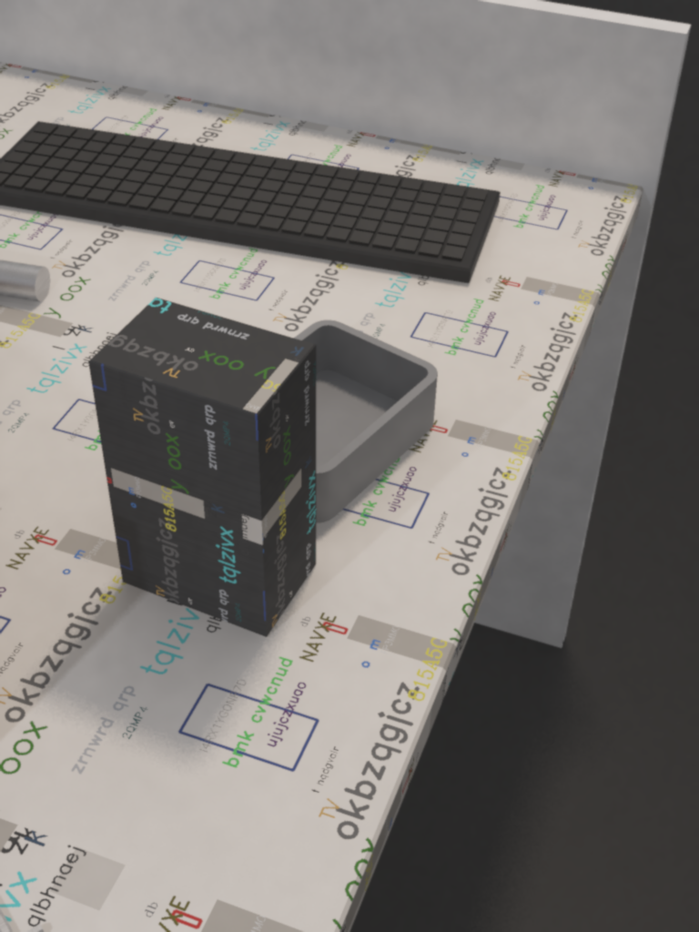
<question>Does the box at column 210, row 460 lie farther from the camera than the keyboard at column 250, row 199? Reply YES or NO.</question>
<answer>NO</answer>
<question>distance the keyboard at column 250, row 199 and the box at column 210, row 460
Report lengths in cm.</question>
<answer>roughly 46.7 centimeters</answer>
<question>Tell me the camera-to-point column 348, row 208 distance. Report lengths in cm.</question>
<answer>Somewhere near 103.1 centimeters.</answer>
